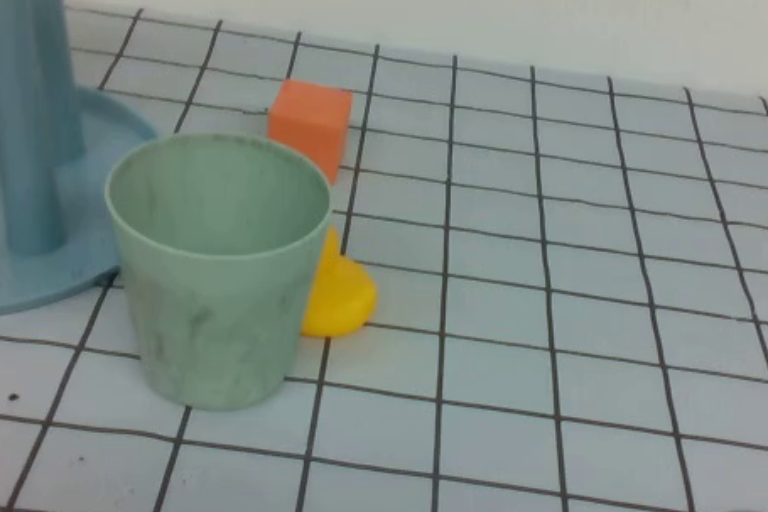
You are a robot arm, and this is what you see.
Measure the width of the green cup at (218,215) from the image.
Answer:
The real-world width of the green cup at (218,215) is close to 6.2 cm.
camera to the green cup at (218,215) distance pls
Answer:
The green cup at (218,215) lies at roughly 38.4 cm from the camera.
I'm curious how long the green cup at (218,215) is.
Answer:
The longest side of the green cup at (218,215) is approximately 9.9 cm.
